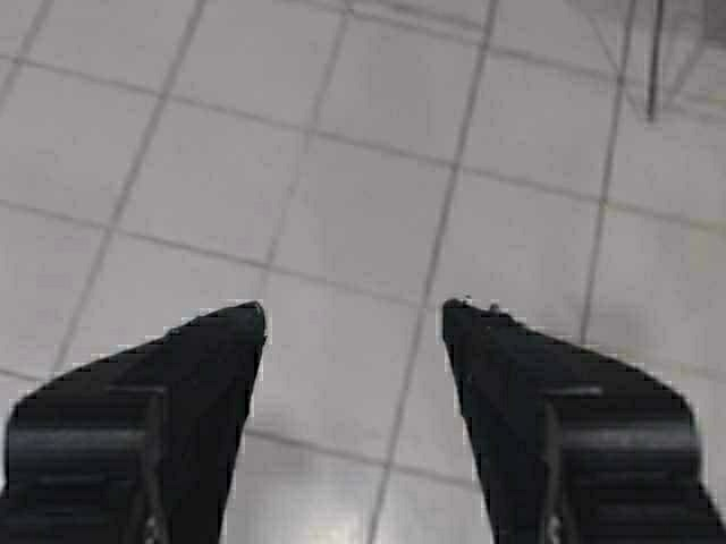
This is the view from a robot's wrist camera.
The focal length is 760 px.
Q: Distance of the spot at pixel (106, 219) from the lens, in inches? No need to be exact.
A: 54 inches.
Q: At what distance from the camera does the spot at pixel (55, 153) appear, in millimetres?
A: I'd say 1394 millimetres.
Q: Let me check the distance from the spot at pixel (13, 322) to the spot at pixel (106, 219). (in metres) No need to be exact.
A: Close to 0.24 metres.
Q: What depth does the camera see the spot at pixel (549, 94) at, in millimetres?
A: It's roughly 1477 millimetres from the lens.
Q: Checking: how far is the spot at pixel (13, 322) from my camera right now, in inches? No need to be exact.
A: The depth is 51 inches.
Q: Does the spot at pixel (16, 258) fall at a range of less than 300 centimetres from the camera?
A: yes
